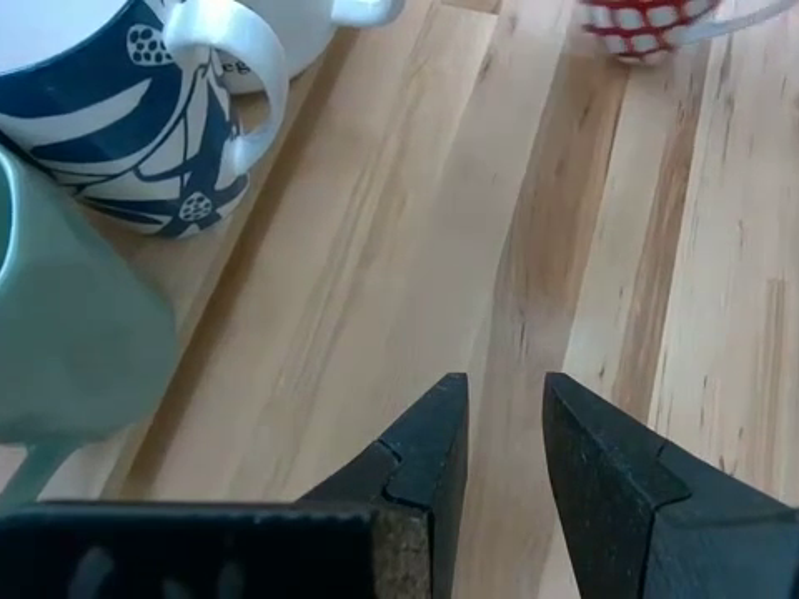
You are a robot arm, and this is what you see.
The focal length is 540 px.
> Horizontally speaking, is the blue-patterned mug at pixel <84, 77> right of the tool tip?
nope
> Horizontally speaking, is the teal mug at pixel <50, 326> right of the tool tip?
nope
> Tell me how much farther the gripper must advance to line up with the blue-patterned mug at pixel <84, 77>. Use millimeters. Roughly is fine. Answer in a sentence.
In the gripper's forward direction, the gap from the tips to the blue-patterned mug at pixel <84, 77> measures 62 mm.
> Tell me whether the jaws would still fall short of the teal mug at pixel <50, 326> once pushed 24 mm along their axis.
yep
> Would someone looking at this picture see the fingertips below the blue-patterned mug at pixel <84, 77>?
Yep.
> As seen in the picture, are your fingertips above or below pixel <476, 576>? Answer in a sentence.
In the picture, the fingertips are above pixel <476, 576>.
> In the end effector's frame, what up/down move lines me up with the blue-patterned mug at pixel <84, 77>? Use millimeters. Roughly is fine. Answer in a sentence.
The gripper's vertical error to the blue-patterned mug at pixel <84, 77>, expressed in its own frame, is 64 mm up.
